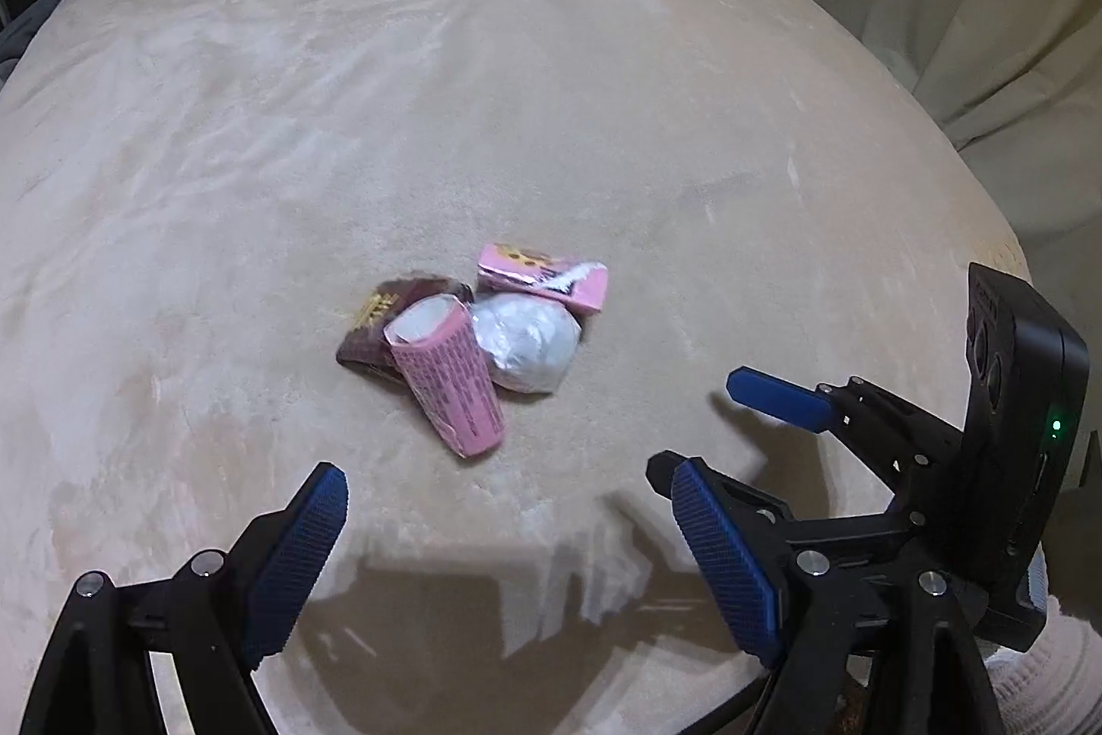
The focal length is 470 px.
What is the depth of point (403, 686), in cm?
17.7
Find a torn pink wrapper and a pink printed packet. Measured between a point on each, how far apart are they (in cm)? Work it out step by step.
Torn pink wrapper: pixel (543, 279), depth ~ 21.6 cm
Pink printed packet: pixel (450, 386), depth ~ 18.1 cm
Difference in the image plane ~ 6.0 cm
Depth difference = 21.6 - 18.1 = 3.5 cm
Total distance = sqrt(difference in the image plane**2 + depth difference**2) = sqrt(6.0**2 + 3.5**2) = 6.9 cm
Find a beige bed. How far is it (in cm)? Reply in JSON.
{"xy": [205, 158], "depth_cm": 26.3}
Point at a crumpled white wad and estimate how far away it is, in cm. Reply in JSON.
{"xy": [526, 341], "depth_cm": 19.7}
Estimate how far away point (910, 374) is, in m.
0.273
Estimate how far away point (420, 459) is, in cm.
21.3
